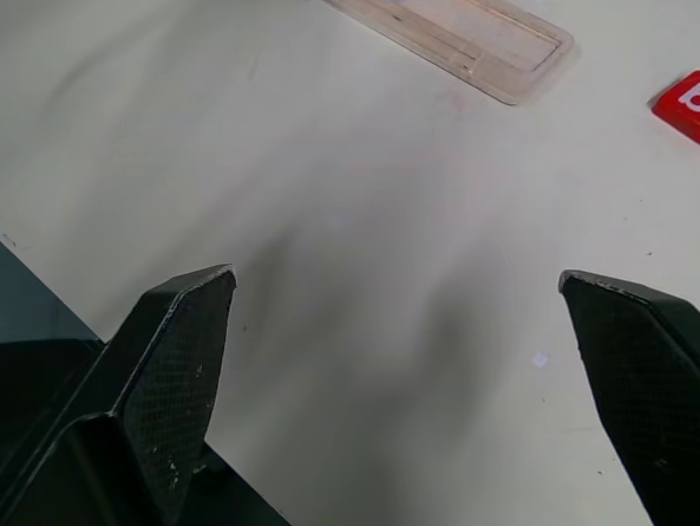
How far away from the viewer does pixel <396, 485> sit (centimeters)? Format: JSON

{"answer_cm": 15.4}

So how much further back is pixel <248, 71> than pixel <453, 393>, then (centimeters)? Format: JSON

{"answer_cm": 7.6}

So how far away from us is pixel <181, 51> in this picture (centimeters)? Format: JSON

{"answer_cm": 25.1}

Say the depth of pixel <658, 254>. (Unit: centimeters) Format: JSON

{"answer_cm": 19.3}

